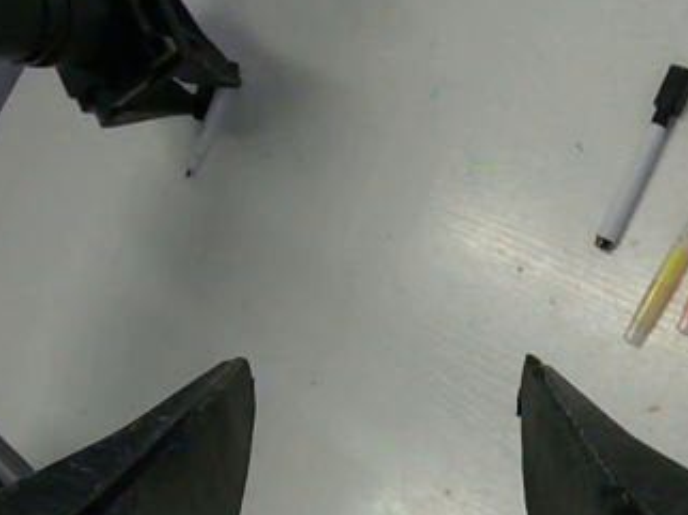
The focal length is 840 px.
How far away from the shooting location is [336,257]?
524 mm

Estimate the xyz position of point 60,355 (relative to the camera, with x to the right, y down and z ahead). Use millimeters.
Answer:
(-206, 72, 629)

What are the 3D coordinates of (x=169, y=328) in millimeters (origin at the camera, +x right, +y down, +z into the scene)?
(-117, 48, 580)

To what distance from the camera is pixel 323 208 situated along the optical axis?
539 mm

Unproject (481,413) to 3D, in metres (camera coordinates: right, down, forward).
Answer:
(0.074, 0.084, 0.447)

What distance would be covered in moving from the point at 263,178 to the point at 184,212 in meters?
0.068

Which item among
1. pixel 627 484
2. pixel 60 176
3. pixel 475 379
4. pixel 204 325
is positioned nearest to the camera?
pixel 627 484

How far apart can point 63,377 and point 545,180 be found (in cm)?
37.5

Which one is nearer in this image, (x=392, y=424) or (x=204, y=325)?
(x=392, y=424)

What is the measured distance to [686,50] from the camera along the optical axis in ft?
1.448

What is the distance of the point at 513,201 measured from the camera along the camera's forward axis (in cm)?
47.0

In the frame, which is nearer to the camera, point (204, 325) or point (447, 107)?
point (447, 107)

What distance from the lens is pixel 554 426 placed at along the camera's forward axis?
0.113m

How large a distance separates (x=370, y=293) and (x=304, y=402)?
0.077 metres

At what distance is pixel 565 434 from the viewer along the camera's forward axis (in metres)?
0.107

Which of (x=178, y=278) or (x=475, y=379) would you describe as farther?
(x=178, y=278)

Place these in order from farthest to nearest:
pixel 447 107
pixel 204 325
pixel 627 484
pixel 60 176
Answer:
pixel 60 176
pixel 204 325
pixel 447 107
pixel 627 484

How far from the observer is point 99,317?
2.026 feet

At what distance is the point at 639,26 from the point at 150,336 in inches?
14.63

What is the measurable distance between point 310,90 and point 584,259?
22.9 centimetres

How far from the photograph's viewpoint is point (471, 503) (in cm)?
43.6

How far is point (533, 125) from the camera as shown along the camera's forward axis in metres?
0.478

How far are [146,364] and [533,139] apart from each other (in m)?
0.299
